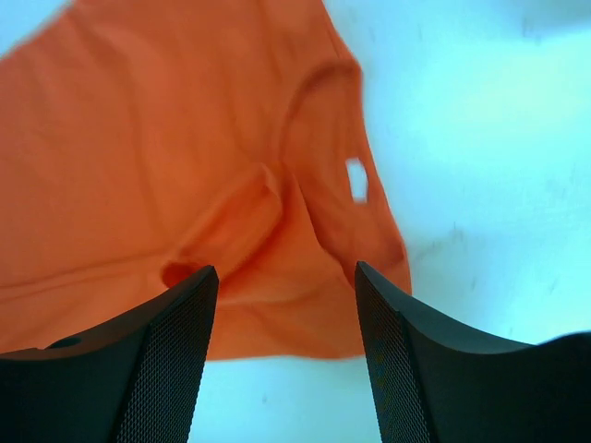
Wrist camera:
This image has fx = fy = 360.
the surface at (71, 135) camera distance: 14.1 inches.
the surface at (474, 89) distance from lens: 8.9 inches.
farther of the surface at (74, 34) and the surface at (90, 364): The surface at (74, 34).
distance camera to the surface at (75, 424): 2.4 inches.
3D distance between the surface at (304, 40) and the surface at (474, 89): 4.8 inches.
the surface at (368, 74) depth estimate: 9.8 inches.
